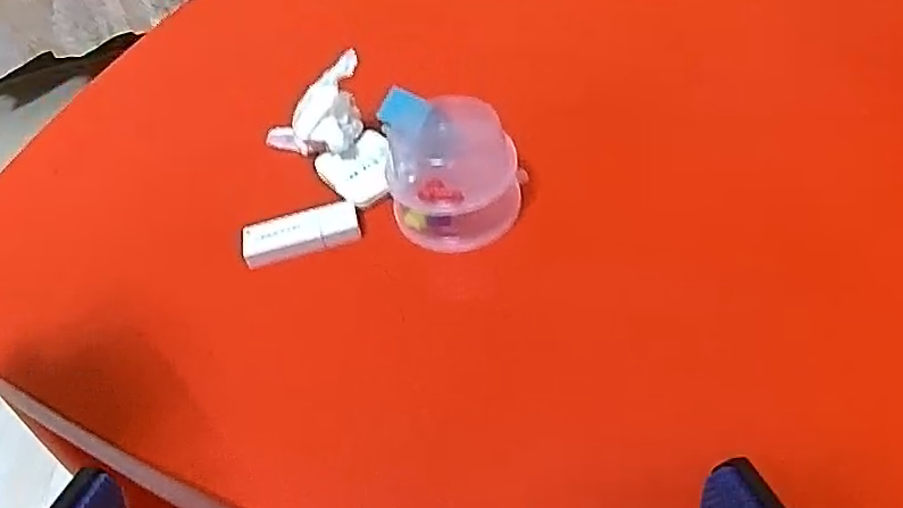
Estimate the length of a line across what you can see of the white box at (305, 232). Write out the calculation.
Real size ≈ 5.9 cm
Endpoints: (241, 249), (359, 218)
Apparent size = √((359 - 241)² + (249 - 218)²) = 122 px
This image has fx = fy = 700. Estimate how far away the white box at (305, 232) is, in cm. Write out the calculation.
Depth = focal length · real size / apparent size = 700 · 5.9 / 122 = 33.9 cm
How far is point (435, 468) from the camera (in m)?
0.242
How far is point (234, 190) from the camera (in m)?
0.377
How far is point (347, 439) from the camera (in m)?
0.257
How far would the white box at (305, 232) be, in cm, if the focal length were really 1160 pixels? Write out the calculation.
Depth = focal length · real size / apparent size = 1160 · 5.9 / 122 = 56.1 cm
